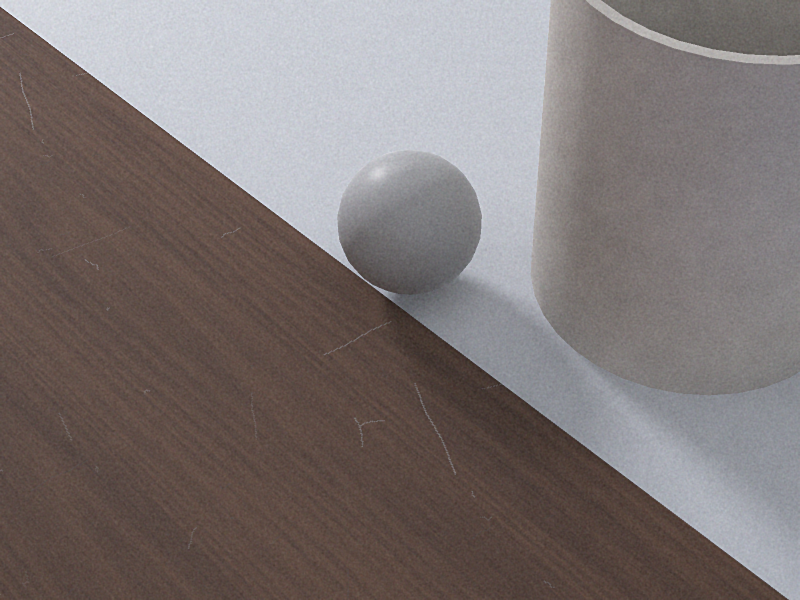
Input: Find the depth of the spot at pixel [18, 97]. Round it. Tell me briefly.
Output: The camera is 18in from the spot at pixel [18, 97].
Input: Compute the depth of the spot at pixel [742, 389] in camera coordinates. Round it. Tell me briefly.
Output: Estimated at 14in.
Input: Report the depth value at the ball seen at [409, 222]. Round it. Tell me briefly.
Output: Somewhere near 14in.
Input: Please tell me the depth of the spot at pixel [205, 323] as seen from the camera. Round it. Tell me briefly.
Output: Estimated at 15in.
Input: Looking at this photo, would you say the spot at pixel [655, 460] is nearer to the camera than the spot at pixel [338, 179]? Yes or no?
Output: yes
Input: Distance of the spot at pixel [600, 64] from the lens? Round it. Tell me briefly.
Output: The camera is 12in from the spot at pixel [600, 64].
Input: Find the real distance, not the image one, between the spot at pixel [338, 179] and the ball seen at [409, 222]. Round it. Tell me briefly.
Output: About 3in, straight-line.
